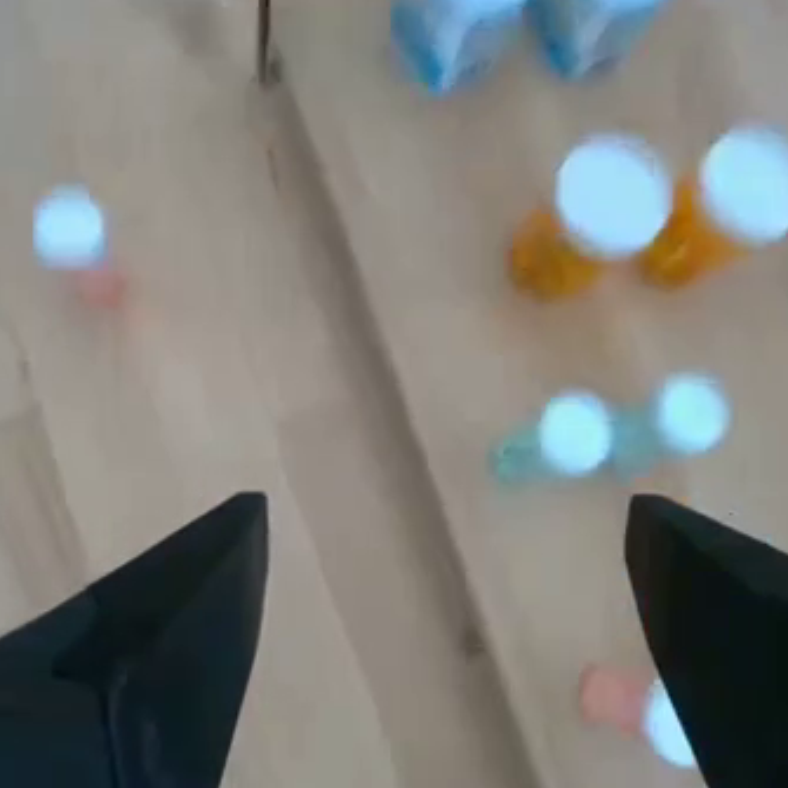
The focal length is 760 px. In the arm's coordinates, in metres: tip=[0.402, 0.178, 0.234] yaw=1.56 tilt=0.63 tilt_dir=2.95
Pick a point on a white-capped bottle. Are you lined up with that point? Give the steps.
White-capped bottle: at (455, 19)
Going straight down, the gripper lands at: (341, 566)
Error right in the image ≈ 0.037 m
Error up in the image ≈ 0.217 m
Image right, in the arm's axes = (cos(yaw), sin(yaw)) = (cos(1.56), sin(1.56)) = (0.011, 1.000)
Image up, in the arm's axes = (-sin(yaw), cos(yaw)) = (-1.000, 0.011)
Move = error right × image right + error up × image up = 0.037 × (0.011, 1.000) + 0.217 × (-1.000, 0.011) = (-0.217, 0.039) m
New position = tip + move = (0.402, 0.178) + (-0.217, 0.039) = (0.185, 0.217) m
Distance to move = √((-0.217)² + 0.039²) = 0.220 m
Lined up (within 0.02 m)? 0.220 ≥ 0.02, so no
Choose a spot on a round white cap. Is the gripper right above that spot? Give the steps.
Round white cap: at (69, 215)
Going straight down, the gripper lands at: (341, 566)
Error right in the image ≈ -0.113 m
Error up in the image ≈ 0.132 m
Image right, in the arm's axes = (cos(yaw), sin(yaw)) = (cos(1.56), sin(1.56)) = (0.011, 1.000)
Image up, in the arm's axes = (-sin(yaw), cos(yaw)) = (-1.000, 0.011)
Move = error right × image right + error up × image up = -0.113 × (0.011, 1.000) + 0.132 × (-1.000, 0.011) = (-0.133, -0.112) m
New position = tip + move = (0.402, 0.178) + (-0.133, -0.112) = (0.269, 0.066) m
Distance to move = √((-0.133)² + (-0.112)²) = 0.174 m
Lined up (within 0.02 m)? 0.174 ≥ 0.02, so no
